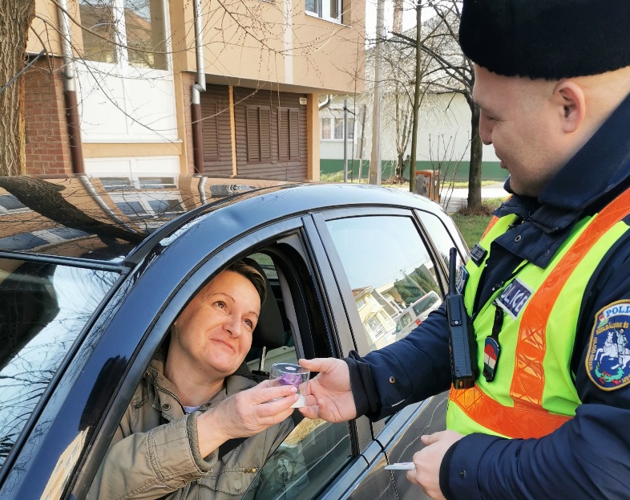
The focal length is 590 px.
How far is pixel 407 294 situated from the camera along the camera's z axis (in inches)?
88.3

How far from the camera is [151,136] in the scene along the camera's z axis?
854cm

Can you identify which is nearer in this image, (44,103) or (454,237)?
(454,237)

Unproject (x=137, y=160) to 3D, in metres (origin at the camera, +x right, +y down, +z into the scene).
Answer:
(-2.51, -1.26, 8.41)

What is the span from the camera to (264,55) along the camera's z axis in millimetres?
10171

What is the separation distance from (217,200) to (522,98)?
0.81m

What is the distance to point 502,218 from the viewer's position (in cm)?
136

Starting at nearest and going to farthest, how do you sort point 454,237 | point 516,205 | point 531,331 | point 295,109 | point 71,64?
1. point 531,331
2. point 516,205
3. point 454,237
4. point 71,64
5. point 295,109

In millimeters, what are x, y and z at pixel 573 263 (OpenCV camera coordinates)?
(441, 23, 989)

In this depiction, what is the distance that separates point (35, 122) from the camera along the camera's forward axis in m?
6.95

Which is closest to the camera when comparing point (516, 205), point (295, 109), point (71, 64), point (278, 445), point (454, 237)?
point (516, 205)

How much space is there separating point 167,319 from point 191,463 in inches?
15.9

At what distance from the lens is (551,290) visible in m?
1.00

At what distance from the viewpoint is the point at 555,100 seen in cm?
103

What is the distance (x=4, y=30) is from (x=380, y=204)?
2514 millimetres

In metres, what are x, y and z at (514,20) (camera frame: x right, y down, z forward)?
(0.35, -0.40, 1.03)

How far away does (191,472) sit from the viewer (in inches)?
52.2

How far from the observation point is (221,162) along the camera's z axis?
450 inches

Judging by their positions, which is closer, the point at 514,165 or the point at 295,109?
the point at 514,165

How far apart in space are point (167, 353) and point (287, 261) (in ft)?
1.51

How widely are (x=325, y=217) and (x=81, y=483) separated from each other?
1.02 m

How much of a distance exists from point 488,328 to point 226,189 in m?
0.90
